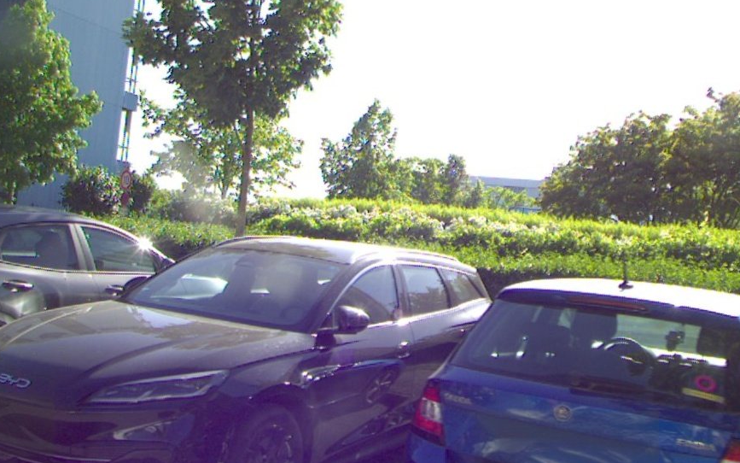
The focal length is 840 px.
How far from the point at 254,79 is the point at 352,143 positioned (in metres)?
24.3

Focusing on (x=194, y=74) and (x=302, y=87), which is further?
(x=302, y=87)

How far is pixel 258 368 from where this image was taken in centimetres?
434

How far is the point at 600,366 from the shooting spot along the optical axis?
3.42 m

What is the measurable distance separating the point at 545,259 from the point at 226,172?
46.6ft

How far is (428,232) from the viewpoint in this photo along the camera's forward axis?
1863 cm

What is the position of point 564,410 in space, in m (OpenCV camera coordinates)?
(0.75, 0.67, 3.22)

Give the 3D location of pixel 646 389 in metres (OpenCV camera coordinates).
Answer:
(1.05, 0.57, 3.15)

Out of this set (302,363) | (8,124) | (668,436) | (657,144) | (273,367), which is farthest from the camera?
(8,124)

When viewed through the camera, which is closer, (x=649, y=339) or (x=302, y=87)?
(x=649, y=339)

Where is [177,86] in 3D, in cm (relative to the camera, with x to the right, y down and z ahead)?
(-248, -177, 1097)

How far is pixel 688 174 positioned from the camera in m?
24.6

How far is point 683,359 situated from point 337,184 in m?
31.2

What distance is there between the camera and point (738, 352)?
3326 mm

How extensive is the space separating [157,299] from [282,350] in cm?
134

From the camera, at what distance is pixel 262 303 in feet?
21.6

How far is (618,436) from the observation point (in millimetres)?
3126

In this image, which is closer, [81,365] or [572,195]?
[81,365]

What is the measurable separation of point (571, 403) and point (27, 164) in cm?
3487

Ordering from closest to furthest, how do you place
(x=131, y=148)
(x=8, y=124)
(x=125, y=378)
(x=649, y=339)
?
(x=649, y=339) → (x=125, y=378) → (x=8, y=124) → (x=131, y=148)

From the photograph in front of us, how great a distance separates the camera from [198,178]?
2594 cm

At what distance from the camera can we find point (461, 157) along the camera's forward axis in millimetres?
43894

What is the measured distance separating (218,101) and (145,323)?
6185 millimetres
